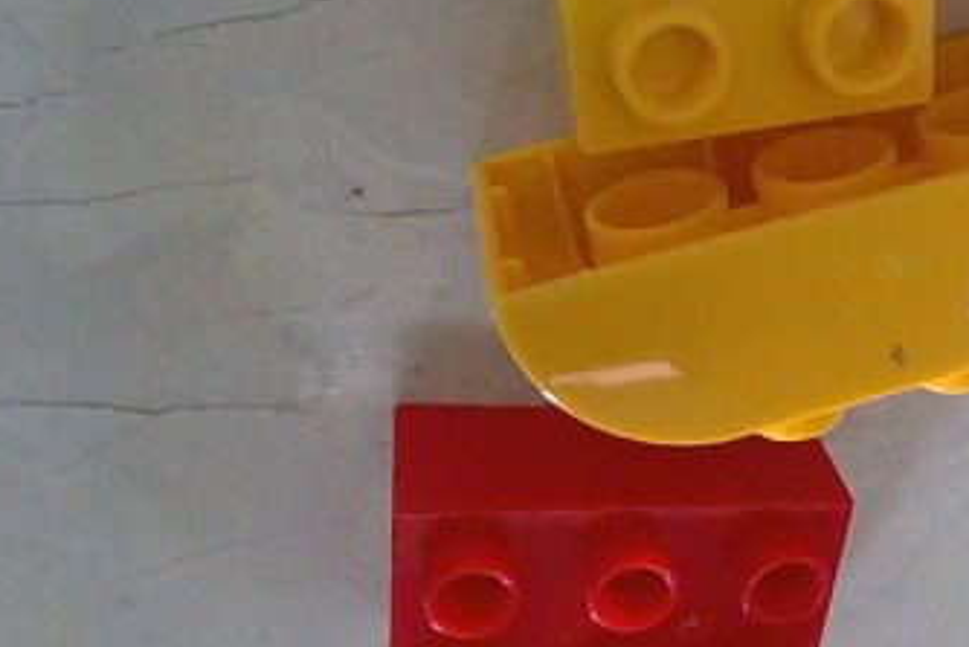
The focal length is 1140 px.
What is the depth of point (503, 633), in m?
0.118
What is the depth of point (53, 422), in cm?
11.9
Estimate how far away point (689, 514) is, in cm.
11.7
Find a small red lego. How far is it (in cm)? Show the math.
Location: (596, 584)
Edges: (391, 576), (832, 586)
Span in the image = sqrt((832 - 391)^2 + (586 - 576)^2) = 441 px
Physical span ≈ 4.5 cm
Distance from the camera = focal length * physical span / span in the image = 1140 * 4.5 / 441 = 11.6 cm
